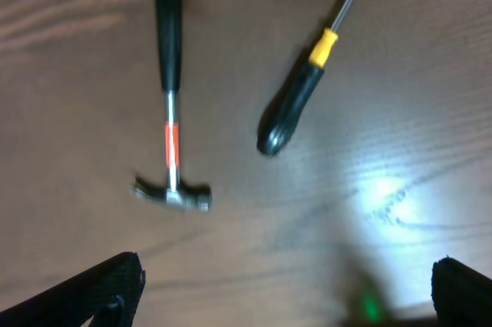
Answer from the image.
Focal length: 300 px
Operator: If someone pokes the right side of the screwdriver at column 278, row 128 from the camera's perspective, does it slide farther or closer with respect to the hammer at column 188, row 197?
Robot: Closer
Operator: Suppose the hammer at column 188, row 197 is dragged straight away from the screwdriver at column 278, row 128. Which way does it move in the camera's view, right or left?
Robot: Left
